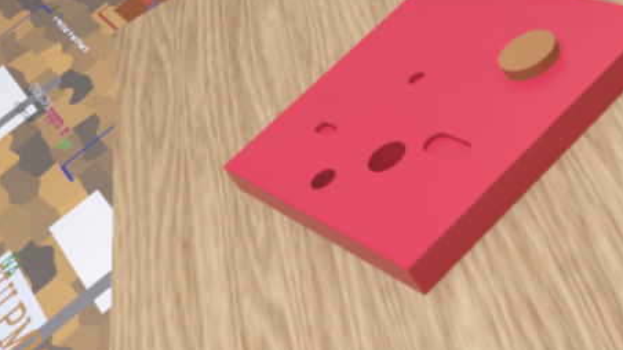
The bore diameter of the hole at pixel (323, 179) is 0.6 inches.
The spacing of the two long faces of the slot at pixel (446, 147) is 0.6 inches.
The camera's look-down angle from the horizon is 31°.
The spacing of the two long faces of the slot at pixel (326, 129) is 0.3 inches.
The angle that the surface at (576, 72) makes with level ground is 0°.
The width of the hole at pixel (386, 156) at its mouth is 0.9 inches.
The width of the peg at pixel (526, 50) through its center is 1.2 inches.
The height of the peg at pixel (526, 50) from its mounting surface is 0.3 inches.
